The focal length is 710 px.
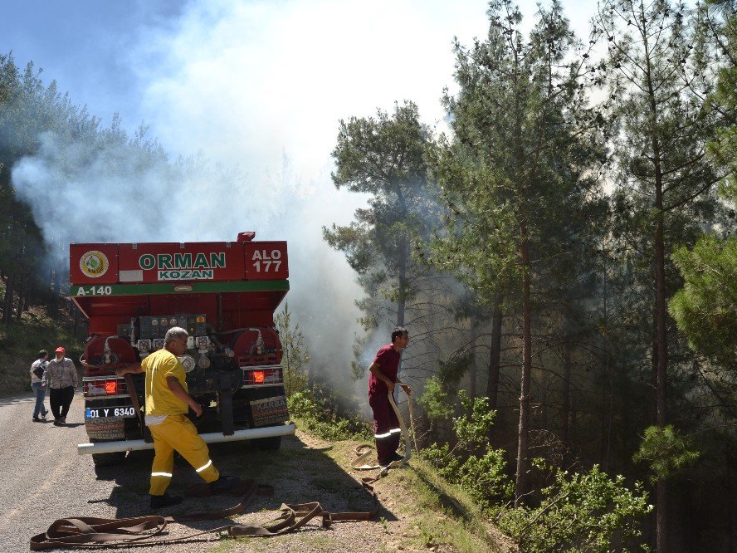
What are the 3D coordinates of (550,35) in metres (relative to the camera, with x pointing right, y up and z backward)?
(3.54, 4.68, -13.65)

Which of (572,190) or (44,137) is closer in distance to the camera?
(572,190)

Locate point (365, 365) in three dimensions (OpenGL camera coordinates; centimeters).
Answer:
(-11, -343, -2720)

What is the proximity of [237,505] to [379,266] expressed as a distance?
59.9 ft

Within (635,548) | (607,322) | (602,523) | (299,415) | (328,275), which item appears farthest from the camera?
(328,275)

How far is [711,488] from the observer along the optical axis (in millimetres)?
22350

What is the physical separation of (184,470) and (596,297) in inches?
549

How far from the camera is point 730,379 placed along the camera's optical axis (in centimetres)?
1730

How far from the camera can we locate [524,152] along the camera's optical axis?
1417cm

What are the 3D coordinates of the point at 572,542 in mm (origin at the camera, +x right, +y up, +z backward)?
(2422, -3160, -8349)

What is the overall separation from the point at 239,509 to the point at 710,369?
14.4m

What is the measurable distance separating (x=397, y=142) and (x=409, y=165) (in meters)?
0.87

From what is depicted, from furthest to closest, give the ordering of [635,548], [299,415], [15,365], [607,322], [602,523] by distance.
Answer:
[15,365], [635,548], [607,322], [299,415], [602,523]

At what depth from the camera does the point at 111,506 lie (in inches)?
274

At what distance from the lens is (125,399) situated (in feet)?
27.1

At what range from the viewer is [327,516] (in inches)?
237

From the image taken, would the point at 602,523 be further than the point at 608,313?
No

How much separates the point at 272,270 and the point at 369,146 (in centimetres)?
1519

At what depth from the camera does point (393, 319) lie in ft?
98.3

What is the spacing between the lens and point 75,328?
36.4m

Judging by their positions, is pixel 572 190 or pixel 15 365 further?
pixel 15 365

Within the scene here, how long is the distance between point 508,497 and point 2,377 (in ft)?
70.9

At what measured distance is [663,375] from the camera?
1567cm
